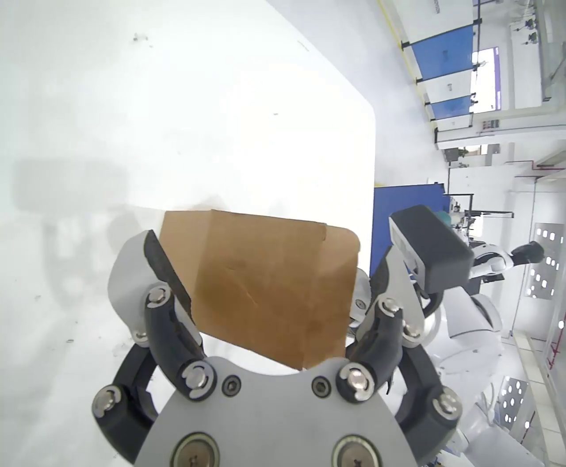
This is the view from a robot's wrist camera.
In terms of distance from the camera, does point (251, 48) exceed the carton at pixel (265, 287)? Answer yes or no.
Yes
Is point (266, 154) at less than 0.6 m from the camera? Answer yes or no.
Yes
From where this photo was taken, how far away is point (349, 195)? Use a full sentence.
The camera sees point (349, 195) at a depth of 0.494 m.
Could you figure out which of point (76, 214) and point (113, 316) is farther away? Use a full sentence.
Between point (76, 214) and point (113, 316), the object deeper in the scene is point (113, 316).
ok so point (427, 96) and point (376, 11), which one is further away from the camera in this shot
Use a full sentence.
Comparing point (427, 96) with point (376, 11), the object at greater depth is point (427, 96).
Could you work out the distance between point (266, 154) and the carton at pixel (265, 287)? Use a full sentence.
Point (266, 154) and the carton at pixel (265, 287) sit about 0.216 m from each other.
